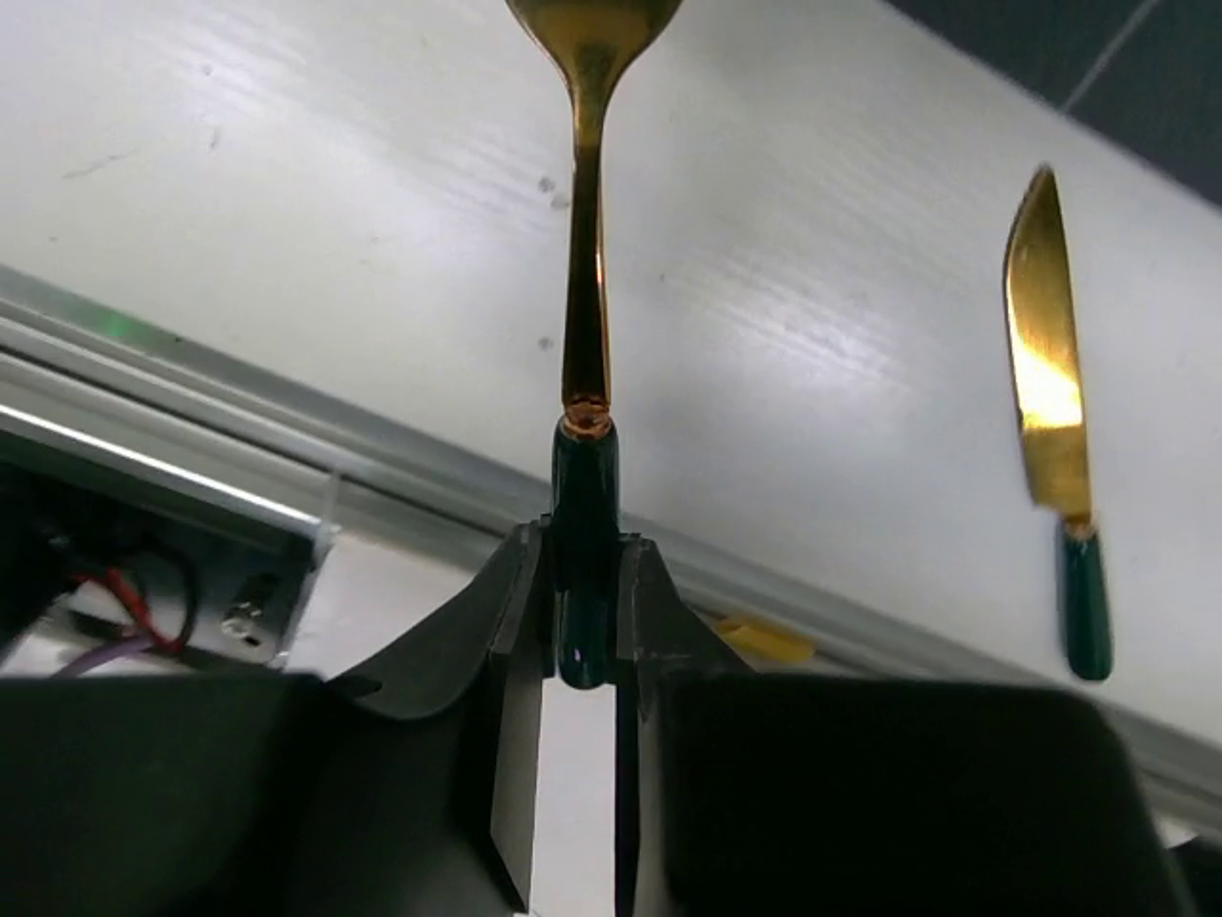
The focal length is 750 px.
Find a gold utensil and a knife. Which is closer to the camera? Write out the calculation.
Gold utensil: pixel (592, 39), depth ≈ 11.2 cm
Knife: pixel (1045, 371), depth ≈ 19.9 cm
Depths: 11.2 < 19.9
Closer to the camera: gold utensil
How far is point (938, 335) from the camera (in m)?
0.194
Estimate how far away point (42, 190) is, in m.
0.179
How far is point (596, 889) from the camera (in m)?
0.422
